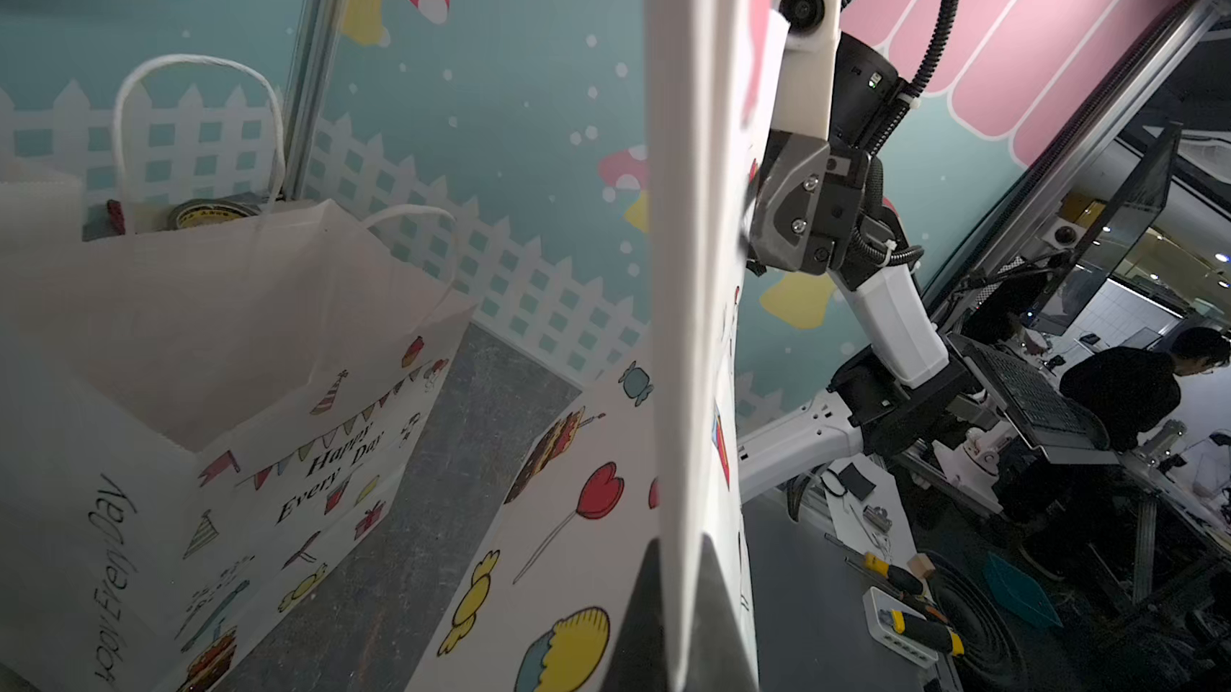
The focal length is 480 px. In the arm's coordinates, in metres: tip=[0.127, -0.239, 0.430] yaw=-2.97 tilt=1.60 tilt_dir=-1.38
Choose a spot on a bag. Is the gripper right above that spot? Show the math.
Bag: at (683, 250)
Spot straight below the gripper: below the image
Error right in the image ≈ -0.028 m
Error up in the image ≈ -0.005 m, after correcting for the viewing angle (in raw pixels, the point is above the landing spot)
Image right, in the arm's axes = (cos(yaw), sin(yaw)) = (cos(-2.97), sin(-2.97)) = (-0.985, -0.171)
Image up, in the arm's axes = (-sin(yaw), cos(yaw)) = (0.171, -0.985)
Move = error right × image right + error up × image up = -0.028 × (-0.985, -0.171) + (-0.005) × (0.171, -0.985) = (0.027, 0.010) m
New position = tip + move = (0.127, -0.239) + (0.027, 0.010) = (0.154, -0.229) m
Distance to move = √(0.027² + 0.010²) = 0.029 m
Lined up (within 0.02 m)? 0.029 ≥ 0.02, so no
